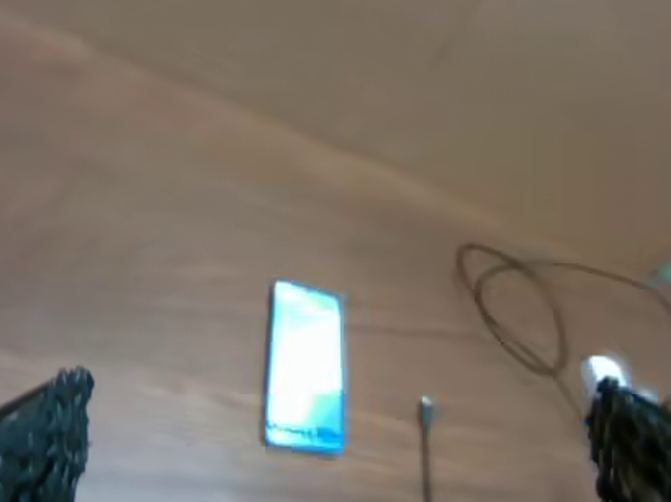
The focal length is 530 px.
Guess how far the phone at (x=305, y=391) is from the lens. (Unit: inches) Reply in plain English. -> The phone at (x=305, y=391) sits 18.5 inches from the camera.
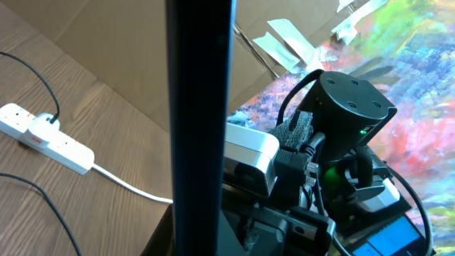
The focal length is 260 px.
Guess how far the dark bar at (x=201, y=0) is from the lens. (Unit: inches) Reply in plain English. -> The dark bar at (x=201, y=0) sits 1.6 inches from the camera.
